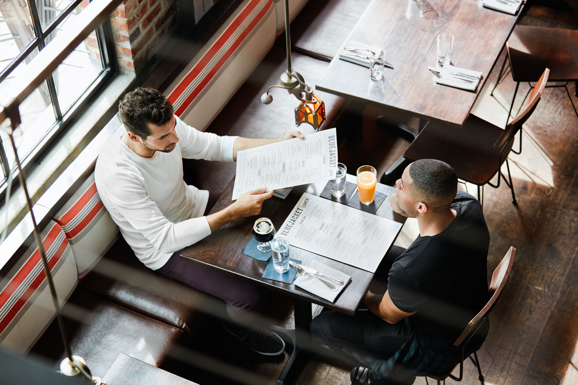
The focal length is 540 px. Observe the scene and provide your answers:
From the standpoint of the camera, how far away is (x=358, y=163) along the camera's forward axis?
3.57m

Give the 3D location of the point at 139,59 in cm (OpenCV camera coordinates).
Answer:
(-81, -72, 296)

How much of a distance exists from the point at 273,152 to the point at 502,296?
151 centimetres

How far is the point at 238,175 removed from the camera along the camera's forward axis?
2.41m

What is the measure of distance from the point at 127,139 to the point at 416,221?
1804 mm

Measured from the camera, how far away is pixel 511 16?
10.6ft

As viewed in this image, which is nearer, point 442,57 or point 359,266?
point 359,266

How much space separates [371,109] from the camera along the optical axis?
3955mm

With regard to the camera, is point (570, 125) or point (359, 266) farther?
point (570, 125)

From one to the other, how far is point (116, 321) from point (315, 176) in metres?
1.08

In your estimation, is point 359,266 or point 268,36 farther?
point 268,36

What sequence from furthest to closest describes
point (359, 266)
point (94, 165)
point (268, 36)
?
point (268, 36) → point (94, 165) → point (359, 266)

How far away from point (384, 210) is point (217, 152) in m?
0.92

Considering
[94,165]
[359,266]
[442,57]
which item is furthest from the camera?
[442,57]

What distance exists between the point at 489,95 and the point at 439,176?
229 centimetres

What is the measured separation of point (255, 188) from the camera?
2.32m

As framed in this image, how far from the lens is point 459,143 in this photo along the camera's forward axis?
3.08 meters

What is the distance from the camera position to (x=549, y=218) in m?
3.24

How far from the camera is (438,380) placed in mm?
2285

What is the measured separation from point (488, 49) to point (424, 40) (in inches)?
14.1

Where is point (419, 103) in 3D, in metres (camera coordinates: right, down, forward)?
(0.67, -0.46, 2.79)

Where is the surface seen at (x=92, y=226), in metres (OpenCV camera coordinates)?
(-0.90, 0.16, 2.49)

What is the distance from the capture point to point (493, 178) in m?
3.44
